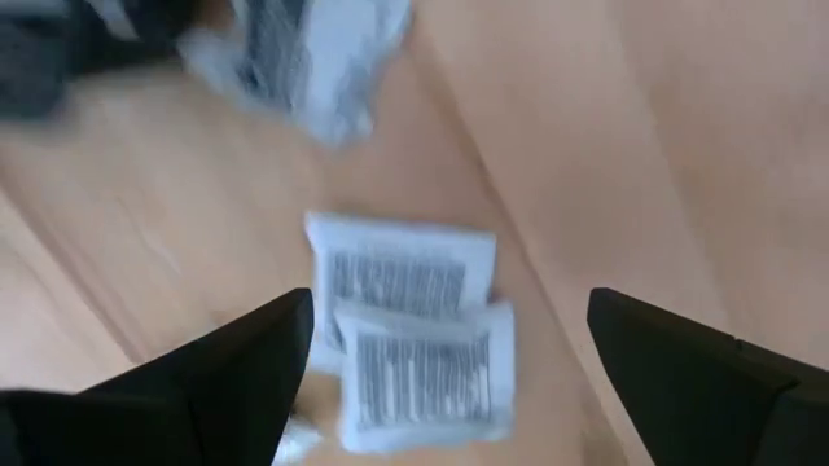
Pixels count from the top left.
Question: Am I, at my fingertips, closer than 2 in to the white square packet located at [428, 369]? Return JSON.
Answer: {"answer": true}

